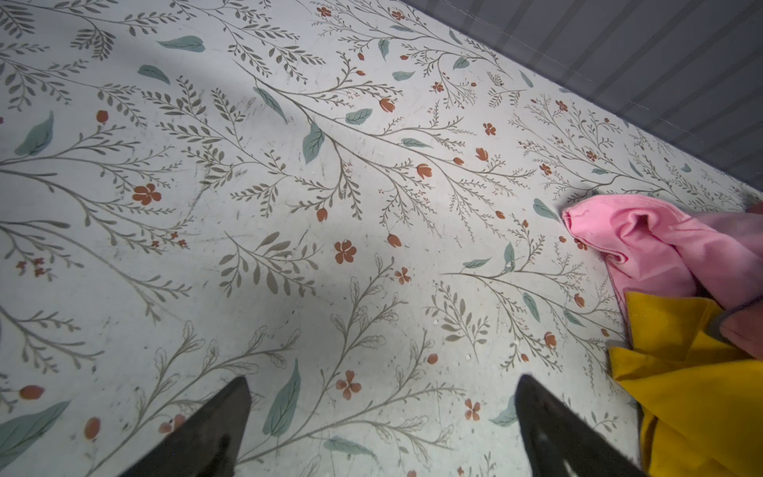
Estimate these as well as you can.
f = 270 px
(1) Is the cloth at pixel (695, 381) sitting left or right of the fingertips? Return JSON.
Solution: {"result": "right"}
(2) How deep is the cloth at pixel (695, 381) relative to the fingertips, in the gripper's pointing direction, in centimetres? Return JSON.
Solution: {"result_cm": 6.2}
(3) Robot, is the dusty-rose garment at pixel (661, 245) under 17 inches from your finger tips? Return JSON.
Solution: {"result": true}
